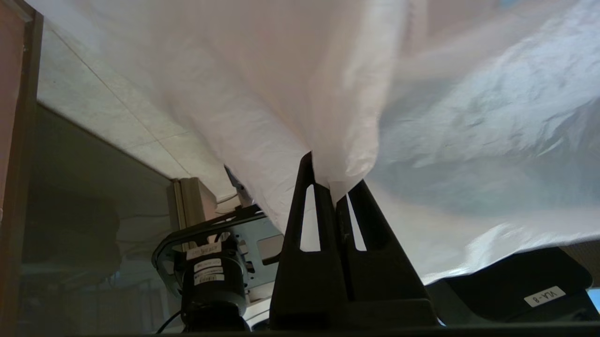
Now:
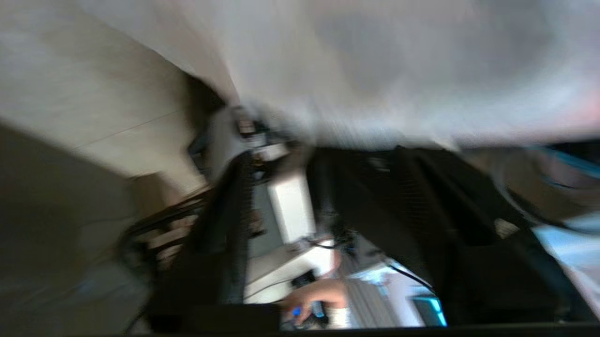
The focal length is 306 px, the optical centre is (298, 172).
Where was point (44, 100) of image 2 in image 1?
[109, 102]
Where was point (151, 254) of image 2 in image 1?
[186, 265]
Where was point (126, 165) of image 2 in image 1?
[169, 167]
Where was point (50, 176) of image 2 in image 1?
[103, 170]
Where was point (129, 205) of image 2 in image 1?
[166, 205]
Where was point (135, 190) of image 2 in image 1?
[174, 191]
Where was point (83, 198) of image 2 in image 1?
[127, 194]
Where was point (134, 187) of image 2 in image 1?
[173, 189]
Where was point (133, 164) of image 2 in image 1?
[176, 167]
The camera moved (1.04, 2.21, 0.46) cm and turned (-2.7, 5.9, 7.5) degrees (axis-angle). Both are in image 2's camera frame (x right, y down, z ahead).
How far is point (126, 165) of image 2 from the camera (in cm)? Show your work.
Same point in image 1: (169, 167)
Lens distortion: small
With the camera's turn undone = (169, 167) rotated by (2.7, -5.9, -7.5) degrees = (130, 172)
Parallax in y = 172 − 165 = 7 px, too small to triangulate
Depth by eye ≈ 97.8 cm
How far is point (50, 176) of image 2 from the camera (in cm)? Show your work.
Same point in image 1: (103, 170)
Lens distortion: small
With the camera's turn undone = (103, 170) rotated by (2.7, -5.9, -7.5) degrees = (56, 184)
Parallax in y = 184 − 176 = 8 px, too small to triangulate
Depth by eye ≈ 73.9 cm
